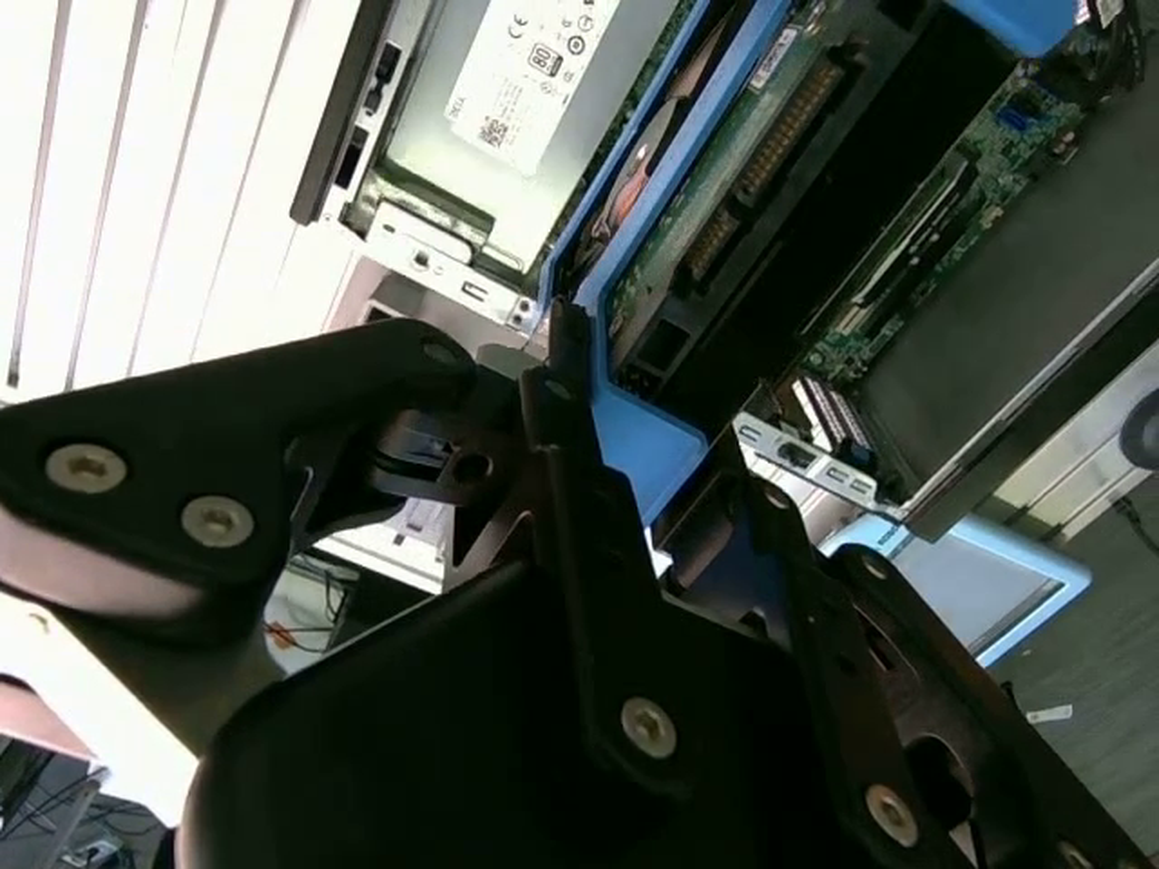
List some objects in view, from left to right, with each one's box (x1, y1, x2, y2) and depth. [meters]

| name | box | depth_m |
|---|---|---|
| green circuit board | [608, 4, 840, 339] | 0.128 |
| green circuit board | [806, 65, 1085, 384] | 0.415 |

